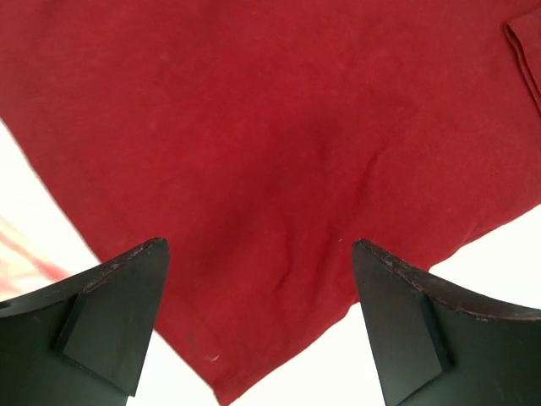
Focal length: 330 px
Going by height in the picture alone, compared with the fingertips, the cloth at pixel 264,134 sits higher.
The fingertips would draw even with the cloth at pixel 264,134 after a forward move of 4.5 inches.
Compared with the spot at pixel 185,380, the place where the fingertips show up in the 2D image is higher.
